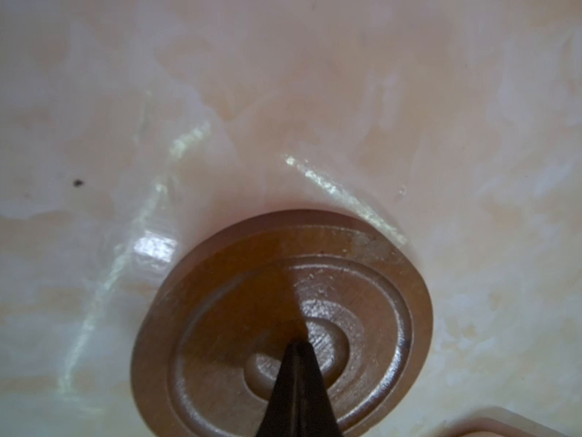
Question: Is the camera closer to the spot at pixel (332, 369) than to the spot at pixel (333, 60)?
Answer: nope

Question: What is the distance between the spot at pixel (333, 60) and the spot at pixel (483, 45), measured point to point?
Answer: Just about 5 cm.

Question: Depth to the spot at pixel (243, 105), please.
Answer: 7 cm.

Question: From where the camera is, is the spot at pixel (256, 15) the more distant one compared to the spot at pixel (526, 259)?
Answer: nope

